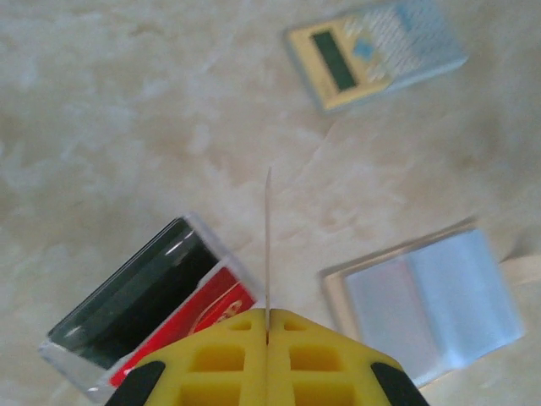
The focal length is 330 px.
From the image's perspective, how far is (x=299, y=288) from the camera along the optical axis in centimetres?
25.5

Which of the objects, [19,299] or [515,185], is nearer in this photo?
[19,299]

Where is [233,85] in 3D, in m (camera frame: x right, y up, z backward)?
(-0.026, 0.102, -0.281)

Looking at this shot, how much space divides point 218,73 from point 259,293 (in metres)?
0.184

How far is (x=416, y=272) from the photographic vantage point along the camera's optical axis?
10.58 inches

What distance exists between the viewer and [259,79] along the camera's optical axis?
0.287m

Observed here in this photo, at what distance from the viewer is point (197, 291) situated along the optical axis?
186 millimetres

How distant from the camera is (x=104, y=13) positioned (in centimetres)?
27.2

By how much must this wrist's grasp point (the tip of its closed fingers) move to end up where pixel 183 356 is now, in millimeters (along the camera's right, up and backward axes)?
(-17, 4, 28)

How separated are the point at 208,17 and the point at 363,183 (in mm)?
198

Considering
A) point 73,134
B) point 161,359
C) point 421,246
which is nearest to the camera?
point 161,359

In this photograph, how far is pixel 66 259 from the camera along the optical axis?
22.9 centimetres

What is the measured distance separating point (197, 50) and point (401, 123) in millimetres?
193

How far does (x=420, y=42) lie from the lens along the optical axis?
1.012 feet

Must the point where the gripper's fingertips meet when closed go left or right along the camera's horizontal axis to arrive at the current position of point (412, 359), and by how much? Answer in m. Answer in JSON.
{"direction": "right", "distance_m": 0.113}

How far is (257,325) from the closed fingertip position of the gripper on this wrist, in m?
0.015

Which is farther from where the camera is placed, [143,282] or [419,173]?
[419,173]

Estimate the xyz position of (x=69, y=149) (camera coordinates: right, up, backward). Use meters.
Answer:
(-0.145, 0.042, -0.245)

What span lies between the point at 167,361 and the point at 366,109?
0.943 ft

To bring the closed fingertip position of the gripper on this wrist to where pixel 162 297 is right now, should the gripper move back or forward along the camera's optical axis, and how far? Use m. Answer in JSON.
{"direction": "forward", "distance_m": 0.092}

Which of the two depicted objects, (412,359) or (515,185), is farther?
(515,185)

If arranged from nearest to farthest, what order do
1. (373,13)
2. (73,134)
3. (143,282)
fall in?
(143,282), (73,134), (373,13)

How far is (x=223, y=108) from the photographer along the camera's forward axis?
27.5cm

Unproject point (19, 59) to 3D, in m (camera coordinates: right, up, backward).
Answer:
(-0.188, 0.112, -0.251)

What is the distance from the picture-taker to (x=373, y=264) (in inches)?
10.63

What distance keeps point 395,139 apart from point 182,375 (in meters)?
0.290

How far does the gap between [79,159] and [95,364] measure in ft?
0.476
